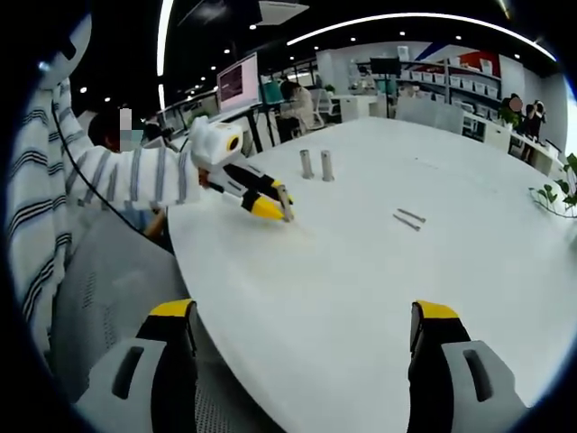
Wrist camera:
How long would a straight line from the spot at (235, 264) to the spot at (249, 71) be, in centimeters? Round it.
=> 80 cm.
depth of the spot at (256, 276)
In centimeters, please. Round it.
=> 24 cm.
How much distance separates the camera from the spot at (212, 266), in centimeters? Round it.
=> 26 cm.
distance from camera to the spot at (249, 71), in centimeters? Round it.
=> 62 cm.
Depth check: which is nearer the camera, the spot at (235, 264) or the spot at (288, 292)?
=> The spot at (288, 292).
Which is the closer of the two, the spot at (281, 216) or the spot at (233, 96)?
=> The spot at (281, 216).
